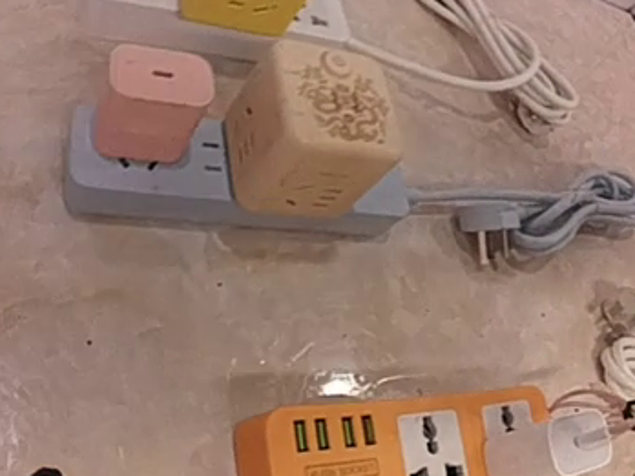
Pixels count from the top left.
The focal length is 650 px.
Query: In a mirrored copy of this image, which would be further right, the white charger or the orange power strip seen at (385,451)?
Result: the orange power strip
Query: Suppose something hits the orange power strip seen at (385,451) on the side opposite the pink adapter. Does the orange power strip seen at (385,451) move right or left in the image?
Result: left
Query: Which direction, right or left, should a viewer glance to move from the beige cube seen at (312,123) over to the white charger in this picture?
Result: right
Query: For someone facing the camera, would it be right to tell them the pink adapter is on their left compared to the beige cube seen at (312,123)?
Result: no
